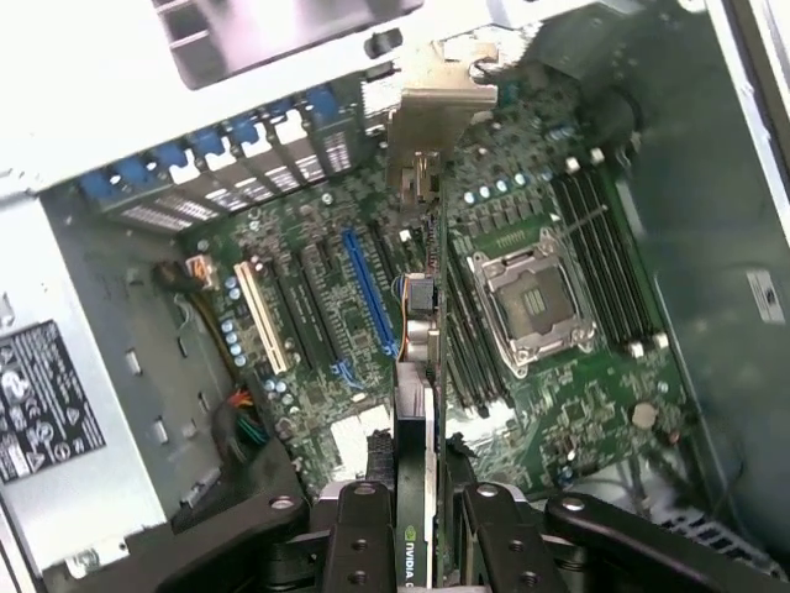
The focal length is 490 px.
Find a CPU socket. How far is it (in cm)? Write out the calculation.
Location: (527, 297)
Endpoints: (512, 252), (553, 354)
Size in pixels = sqrt((553 - 512)^2 + (354 - 252)^2) = 110 px
Real size: about 8.4 cm
Distance from the camera = focal length * real size / size in pixels = 490 * 8.4 / 110 = 37.4 cm
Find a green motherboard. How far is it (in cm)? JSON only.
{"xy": [541, 429], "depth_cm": 37.8}
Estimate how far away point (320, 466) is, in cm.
37.4
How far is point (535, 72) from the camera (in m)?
0.346
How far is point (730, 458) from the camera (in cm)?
35.8
